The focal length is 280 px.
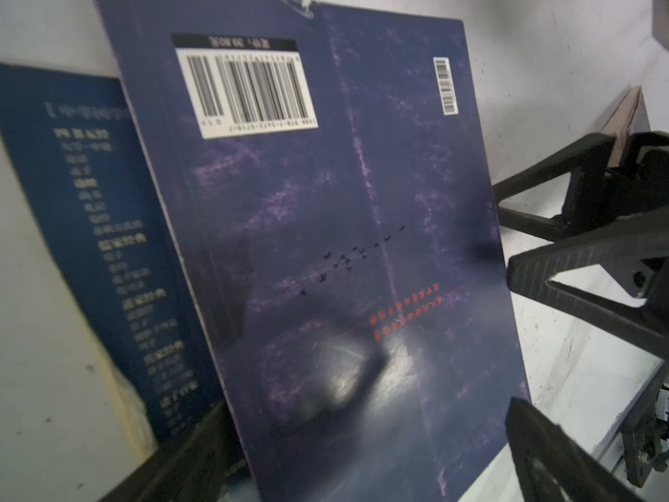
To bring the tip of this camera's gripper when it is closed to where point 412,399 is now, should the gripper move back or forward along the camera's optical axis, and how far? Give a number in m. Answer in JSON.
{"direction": "forward", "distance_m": 0.021}

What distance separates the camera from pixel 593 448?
248 millimetres

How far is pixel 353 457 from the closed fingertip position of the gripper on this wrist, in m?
0.023

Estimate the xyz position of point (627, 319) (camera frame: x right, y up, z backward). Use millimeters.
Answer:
(124, -27, -106)

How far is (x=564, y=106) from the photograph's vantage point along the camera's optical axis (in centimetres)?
22.9

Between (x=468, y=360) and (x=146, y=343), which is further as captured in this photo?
(x=468, y=360)

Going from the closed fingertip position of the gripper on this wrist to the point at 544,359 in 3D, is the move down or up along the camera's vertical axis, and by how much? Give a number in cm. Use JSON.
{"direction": "down", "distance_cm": 3.1}

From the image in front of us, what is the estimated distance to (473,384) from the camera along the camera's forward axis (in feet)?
0.433

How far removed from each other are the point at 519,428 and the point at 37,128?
152mm

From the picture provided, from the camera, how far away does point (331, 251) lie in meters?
0.102

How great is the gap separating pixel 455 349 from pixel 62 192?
14.7cm

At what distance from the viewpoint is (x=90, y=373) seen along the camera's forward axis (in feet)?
0.311

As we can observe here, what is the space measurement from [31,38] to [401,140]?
0.386 feet

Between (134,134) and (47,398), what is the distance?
7.5 centimetres

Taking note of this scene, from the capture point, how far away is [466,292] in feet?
0.429

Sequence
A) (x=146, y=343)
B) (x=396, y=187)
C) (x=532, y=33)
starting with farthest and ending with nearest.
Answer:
(x=532, y=33), (x=396, y=187), (x=146, y=343)

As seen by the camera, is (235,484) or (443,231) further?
(443,231)

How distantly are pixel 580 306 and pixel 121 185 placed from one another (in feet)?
0.572

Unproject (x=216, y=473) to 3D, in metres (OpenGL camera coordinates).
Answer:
(-0.035, -0.064, -0.091)

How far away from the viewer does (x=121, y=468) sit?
0.097m

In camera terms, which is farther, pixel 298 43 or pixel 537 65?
pixel 537 65

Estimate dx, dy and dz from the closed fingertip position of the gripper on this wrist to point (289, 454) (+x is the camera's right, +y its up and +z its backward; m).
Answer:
(-0.025, -0.011, 0.001)

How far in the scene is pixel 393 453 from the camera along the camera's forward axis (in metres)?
0.111

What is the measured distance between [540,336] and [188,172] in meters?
0.253

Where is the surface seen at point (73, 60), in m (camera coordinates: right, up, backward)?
(-0.077, 0.054, -0.094)

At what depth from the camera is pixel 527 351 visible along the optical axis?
200 mm

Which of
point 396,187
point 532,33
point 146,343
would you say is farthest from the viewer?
point 532,33
